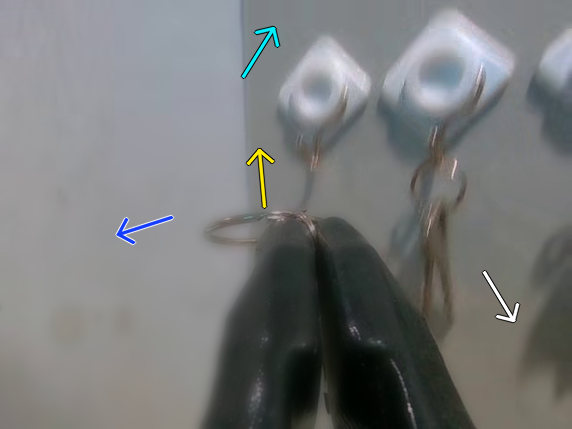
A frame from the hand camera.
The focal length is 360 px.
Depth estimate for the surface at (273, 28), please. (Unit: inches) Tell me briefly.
Looks like 8.3 inches.
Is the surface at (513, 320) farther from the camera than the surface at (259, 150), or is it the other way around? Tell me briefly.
The surface at (259, 150) is the more distant one.
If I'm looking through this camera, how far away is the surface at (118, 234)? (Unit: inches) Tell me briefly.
Maybe 12.7 inches.
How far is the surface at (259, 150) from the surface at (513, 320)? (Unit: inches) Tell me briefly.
Roughly 6.3 inches.
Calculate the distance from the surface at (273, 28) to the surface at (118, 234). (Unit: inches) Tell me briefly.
I'd say 8.8 inches.
